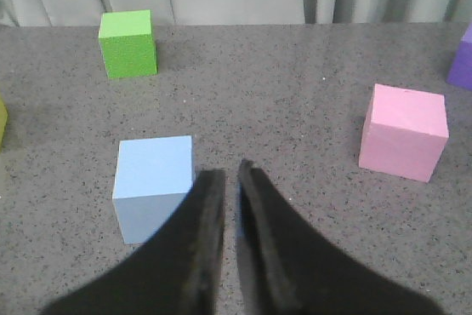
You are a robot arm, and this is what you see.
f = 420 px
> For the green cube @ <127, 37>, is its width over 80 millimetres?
nope
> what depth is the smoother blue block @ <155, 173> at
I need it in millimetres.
The camera is 324 millimetres from the smoother blue block @ <155, 173>.
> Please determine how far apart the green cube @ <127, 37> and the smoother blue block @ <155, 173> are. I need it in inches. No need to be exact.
Around 9 inches.
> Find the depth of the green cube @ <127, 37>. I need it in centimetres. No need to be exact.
Maybe 49 centimetres.
